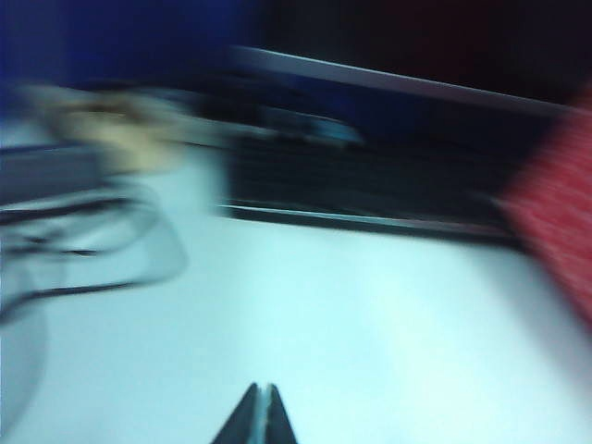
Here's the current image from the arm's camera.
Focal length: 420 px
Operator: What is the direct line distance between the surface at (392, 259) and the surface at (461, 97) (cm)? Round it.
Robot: 19 centimeters.
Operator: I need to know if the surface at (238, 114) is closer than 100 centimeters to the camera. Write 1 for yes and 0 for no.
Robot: 1
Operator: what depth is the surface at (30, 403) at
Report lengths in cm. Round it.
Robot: 22 centimeters.
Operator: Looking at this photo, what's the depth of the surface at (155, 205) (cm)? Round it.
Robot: 39 centimeters.
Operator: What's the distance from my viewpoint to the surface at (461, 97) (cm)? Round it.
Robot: 45 centimeters.
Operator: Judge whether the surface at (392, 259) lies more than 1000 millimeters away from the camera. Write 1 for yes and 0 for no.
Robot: 0
